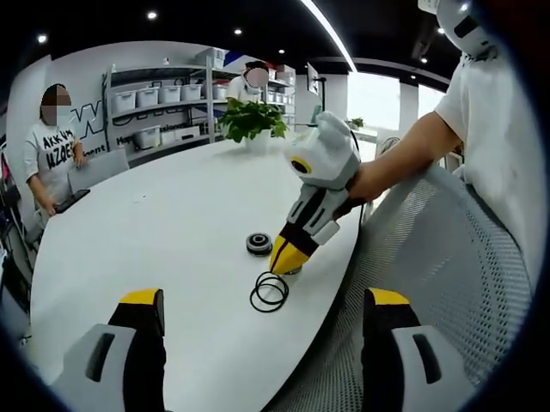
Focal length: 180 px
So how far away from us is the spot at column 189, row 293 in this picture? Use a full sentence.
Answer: The spot at column 189, row 293 lies at roughly 21.8 cm from the camera.
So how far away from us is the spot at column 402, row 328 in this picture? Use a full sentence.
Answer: The spot at column 402, row 328 lies at roughly 5.3 cm from the camera.
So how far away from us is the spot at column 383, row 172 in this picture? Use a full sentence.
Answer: The spot at column 383, row 172 lies at roughly 21.6 cm from the camera.
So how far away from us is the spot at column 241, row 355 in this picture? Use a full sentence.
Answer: The spot at column 241, row 355 lies at roughly 14.8 cm from the camera.
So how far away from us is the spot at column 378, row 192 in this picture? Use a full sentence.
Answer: The spot at column 378, row 192 lies at roughly 22.5 cm from the camera.
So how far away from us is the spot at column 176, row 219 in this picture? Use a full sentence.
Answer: The spot at column 176, row 219 lies at roughly 38.6 cm from the camera.
